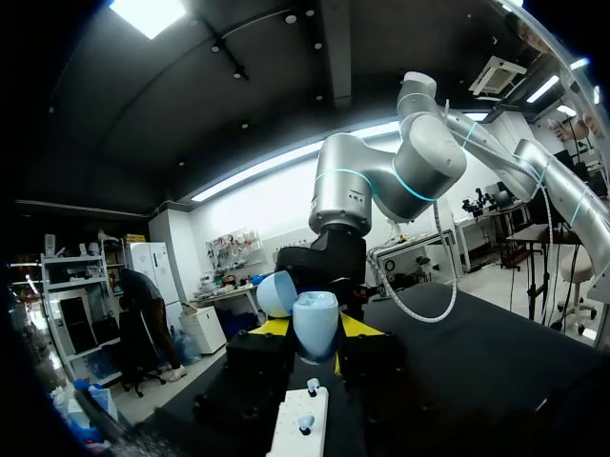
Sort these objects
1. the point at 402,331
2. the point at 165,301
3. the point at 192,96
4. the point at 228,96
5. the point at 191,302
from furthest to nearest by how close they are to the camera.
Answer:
the point at 191,302 → the point at 165,301 → the point at 228,96 → the point at 192,96 → the point at 402,331

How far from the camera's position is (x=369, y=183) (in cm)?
30.7

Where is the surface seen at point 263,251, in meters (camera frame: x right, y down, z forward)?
(-0.932, 0.204, 3.300)

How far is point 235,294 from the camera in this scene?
8.835ft

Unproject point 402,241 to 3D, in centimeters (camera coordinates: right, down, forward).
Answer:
(103.6, 2.1, 234.6)

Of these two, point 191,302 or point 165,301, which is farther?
point 191,302

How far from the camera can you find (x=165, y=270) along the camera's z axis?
2.711 m

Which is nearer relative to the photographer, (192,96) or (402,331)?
(402,331)

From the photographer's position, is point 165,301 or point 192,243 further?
point 192,243

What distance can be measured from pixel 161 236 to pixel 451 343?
4258 millimetres

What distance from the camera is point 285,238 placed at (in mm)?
3250

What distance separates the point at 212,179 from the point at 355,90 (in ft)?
9.608

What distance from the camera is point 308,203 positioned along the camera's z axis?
3222mm

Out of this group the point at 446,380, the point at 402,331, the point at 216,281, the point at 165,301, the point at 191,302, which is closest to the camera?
the point at 446,380

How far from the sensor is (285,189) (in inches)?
130.18

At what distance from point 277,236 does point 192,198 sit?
5.755 ft

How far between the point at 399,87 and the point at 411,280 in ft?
10.719

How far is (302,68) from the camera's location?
1990 mm

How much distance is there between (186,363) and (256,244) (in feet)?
7.377

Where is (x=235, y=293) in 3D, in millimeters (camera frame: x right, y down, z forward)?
(-1209, 788, 2685)

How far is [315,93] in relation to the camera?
8.436 feet

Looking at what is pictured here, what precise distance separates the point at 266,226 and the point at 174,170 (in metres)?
2.339

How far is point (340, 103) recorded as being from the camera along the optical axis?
2514 millimetres
